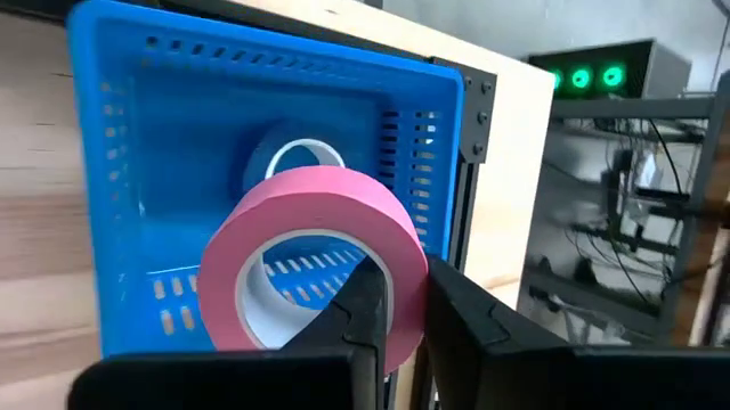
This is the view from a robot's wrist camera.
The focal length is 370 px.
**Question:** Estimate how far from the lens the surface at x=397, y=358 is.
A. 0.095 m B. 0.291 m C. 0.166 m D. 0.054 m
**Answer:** A

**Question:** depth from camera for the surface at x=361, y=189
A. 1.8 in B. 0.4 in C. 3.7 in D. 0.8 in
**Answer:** C

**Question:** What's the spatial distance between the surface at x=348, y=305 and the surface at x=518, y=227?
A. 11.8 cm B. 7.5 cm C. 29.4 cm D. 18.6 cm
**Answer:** C

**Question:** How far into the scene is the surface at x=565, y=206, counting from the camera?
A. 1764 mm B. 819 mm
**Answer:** A

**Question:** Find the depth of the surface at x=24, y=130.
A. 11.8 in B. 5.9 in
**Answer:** B

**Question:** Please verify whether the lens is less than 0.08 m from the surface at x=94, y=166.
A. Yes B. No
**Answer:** B

